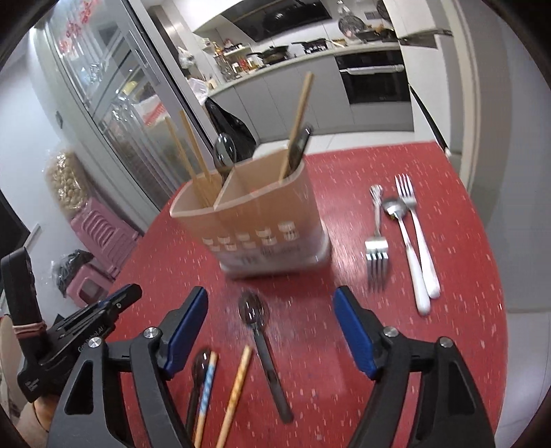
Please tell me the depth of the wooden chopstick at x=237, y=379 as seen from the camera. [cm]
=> It's about 18.9 centimetres away.
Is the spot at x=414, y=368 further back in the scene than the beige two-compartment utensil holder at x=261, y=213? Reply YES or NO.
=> NO
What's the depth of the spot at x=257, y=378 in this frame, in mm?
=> It's 191 millimetres away.
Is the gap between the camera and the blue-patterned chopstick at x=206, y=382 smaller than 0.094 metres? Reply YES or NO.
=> NO
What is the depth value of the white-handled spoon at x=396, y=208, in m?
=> The camera is 0.254 metres from the white-handled spoon at x=396, y=208.
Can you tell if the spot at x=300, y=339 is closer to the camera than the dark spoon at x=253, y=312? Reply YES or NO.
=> YES
